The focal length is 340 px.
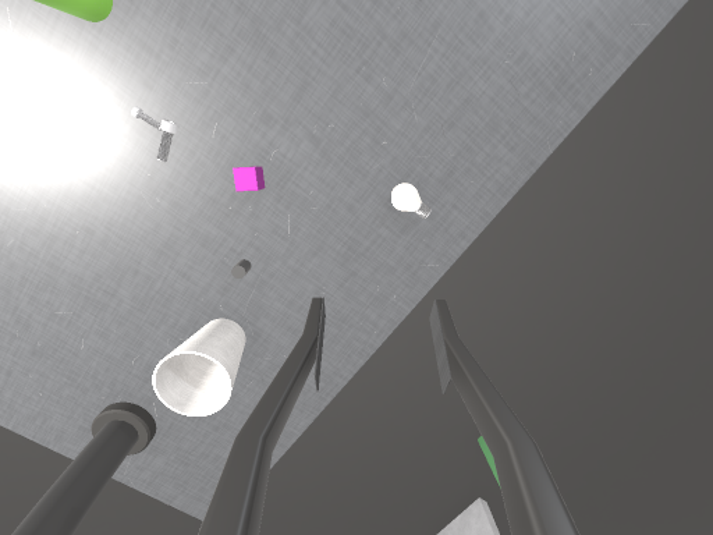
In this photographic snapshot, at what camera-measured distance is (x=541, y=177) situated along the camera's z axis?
1.322 m

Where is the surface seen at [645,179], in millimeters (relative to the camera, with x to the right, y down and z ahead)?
(1146, -351, 1338)

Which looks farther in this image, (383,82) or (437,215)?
(437,215)

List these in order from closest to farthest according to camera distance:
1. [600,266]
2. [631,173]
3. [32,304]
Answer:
[32,304], [631,173], [600,266]

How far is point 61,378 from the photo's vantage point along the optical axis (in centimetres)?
51.9

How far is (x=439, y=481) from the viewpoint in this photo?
178.5 centimetres

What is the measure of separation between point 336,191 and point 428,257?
0.518ft

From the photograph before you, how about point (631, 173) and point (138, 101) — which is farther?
point (631, 173)

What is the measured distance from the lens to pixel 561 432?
1.714 m

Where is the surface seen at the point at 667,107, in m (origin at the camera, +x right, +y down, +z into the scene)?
(1.163, -0.596, 1.260)

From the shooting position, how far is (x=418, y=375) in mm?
1580

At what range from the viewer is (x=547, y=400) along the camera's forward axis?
5.413ft

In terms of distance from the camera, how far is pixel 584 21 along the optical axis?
15.66 inches

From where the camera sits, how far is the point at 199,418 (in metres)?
0.550

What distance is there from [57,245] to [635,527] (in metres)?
2.932

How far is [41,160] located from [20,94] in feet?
0.248

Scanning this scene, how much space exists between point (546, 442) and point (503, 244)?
1106mm
